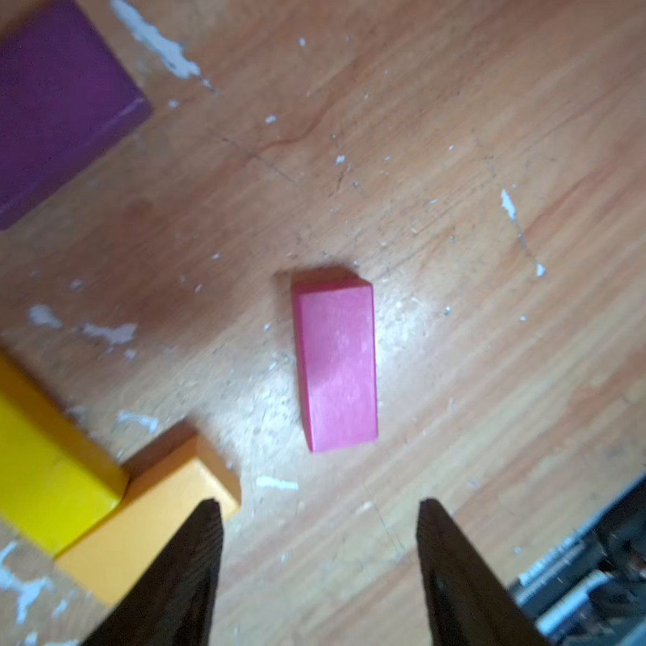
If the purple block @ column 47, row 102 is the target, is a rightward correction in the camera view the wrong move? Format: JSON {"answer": "yes"}
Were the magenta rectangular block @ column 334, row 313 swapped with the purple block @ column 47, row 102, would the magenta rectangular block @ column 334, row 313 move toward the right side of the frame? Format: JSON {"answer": "no"}
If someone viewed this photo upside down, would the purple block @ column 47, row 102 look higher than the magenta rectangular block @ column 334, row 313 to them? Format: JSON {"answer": "no"}
